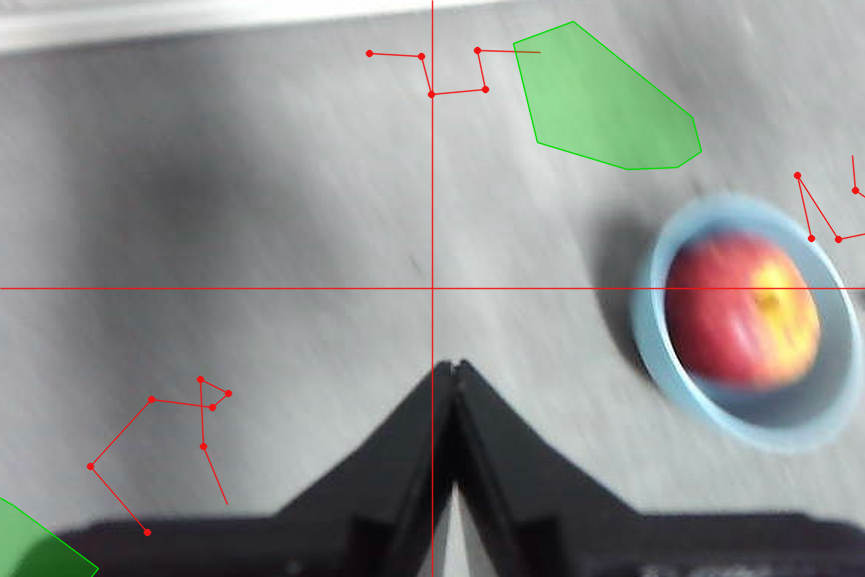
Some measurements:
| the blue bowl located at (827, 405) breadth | 12 cm |
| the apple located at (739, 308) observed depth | 34 cm |
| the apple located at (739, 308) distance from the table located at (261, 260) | 24 cm |
